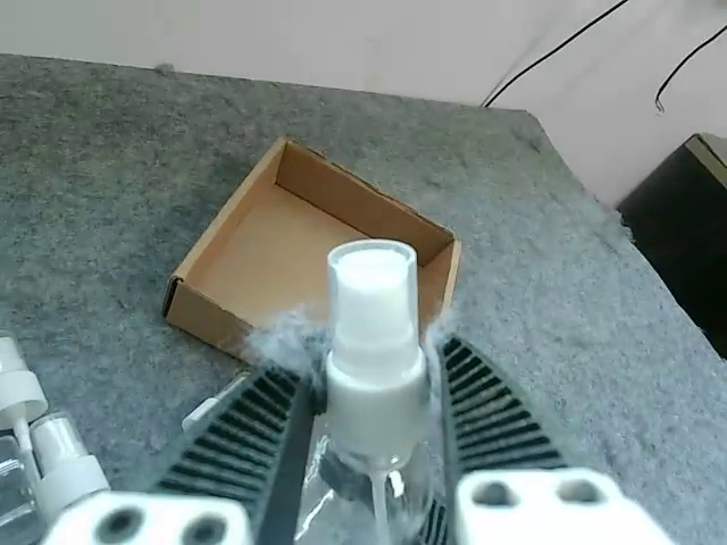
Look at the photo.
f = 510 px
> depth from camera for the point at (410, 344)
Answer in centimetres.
It's 11.0 centimetres away.
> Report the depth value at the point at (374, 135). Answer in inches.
Close to 19.6 inches.
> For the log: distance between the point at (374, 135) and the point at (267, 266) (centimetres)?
21.1 centimetres
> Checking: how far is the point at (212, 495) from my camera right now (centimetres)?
Its depth is about 8.2 centimetres.
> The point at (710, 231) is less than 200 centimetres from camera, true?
yes
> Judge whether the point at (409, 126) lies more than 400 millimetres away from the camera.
yes
